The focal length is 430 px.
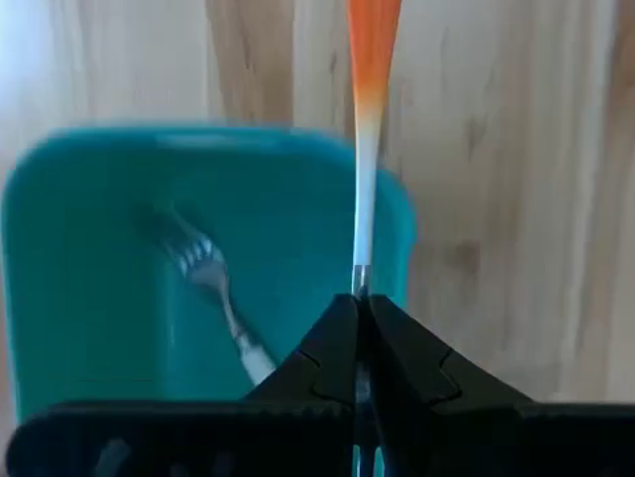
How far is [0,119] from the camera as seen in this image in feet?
0.796

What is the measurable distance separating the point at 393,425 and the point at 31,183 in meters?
0.147

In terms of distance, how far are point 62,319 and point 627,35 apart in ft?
0.841

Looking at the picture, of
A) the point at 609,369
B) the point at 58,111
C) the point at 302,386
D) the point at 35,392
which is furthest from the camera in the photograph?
the point at 58,111

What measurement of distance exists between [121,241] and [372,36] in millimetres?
149

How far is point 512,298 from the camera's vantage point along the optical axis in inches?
7.62

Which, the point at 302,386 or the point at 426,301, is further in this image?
the point at 426,301

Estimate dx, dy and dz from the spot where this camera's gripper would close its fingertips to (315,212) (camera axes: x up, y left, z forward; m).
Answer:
(0.032, 0.013, 0.098)

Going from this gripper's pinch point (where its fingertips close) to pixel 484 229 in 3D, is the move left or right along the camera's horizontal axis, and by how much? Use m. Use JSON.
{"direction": "right", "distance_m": 0.064}

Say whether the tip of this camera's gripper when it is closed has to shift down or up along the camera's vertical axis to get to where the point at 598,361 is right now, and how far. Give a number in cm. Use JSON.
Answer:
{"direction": "down", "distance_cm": 3.5}

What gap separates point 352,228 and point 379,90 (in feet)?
0.308

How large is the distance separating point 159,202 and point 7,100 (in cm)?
11.4

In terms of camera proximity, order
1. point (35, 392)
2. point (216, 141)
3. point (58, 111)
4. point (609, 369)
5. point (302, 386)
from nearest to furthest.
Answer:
point (302, 386), point (216, 141), point (35, 392), point (609, 369), point (58, 111)

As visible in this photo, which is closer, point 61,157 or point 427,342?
point 427,342

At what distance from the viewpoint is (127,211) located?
202mm

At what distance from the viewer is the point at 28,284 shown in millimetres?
161

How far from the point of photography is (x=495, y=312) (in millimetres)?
196

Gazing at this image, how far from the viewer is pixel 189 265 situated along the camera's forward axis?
224 mm

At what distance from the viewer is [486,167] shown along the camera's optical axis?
188mm

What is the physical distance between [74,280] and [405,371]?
0.532 ft

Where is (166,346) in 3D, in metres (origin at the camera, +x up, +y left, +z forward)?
(-0.058, 0.082, 0.232)

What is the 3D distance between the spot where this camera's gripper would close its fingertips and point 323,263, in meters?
0.102

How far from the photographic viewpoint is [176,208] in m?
0.219

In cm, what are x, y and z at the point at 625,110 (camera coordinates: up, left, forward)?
(5.2, -12.6, 17.2)

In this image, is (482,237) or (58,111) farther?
(58,111)

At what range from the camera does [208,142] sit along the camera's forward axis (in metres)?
0.145

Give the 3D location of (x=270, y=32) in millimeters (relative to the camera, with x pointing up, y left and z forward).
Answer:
(96, 22, 201)
